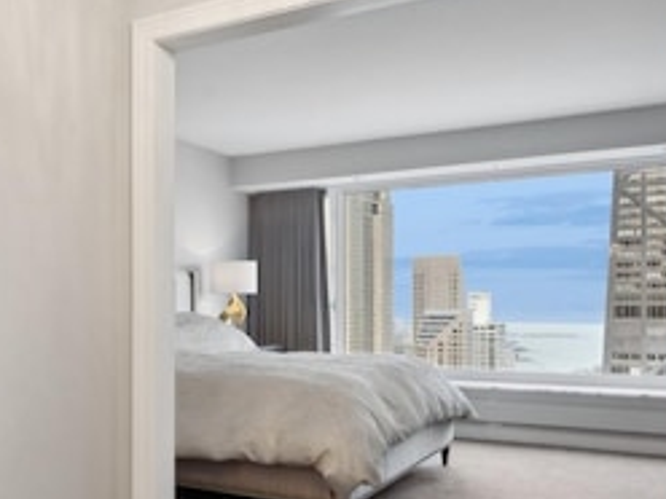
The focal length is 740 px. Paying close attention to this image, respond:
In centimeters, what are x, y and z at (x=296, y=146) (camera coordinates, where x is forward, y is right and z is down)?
(707, -40, -93)

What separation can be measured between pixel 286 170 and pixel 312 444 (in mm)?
4022

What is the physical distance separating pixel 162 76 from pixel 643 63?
11.5ft

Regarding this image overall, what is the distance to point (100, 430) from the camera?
251 centimetres

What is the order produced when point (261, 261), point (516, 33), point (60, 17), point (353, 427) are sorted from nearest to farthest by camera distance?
point (60, 17), point (353, 427), point (516, 33), point (261, 261)

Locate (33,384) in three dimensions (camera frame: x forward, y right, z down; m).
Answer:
(2.22, -0.97, 0.44)

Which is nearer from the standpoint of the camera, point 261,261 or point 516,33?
point 516,33

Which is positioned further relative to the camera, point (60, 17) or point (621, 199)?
point (621, 199)

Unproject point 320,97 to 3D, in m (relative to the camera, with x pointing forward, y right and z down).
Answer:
(5.54, -0.14, -1.07)

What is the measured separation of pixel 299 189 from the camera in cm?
742

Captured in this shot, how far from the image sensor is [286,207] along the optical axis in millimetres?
7499

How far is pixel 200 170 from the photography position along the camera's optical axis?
6.83 meters

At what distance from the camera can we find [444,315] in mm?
7415

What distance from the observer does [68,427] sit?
2.35 metres

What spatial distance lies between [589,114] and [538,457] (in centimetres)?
264

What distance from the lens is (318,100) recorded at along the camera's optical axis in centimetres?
560

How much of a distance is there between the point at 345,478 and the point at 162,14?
219cm

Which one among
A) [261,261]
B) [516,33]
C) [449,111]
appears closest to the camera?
[516,33]

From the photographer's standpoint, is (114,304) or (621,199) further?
(621,199)

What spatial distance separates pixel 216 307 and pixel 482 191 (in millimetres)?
2684

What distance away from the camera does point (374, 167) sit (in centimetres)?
686

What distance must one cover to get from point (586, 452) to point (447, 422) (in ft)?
5.08

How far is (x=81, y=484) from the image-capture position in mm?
2401
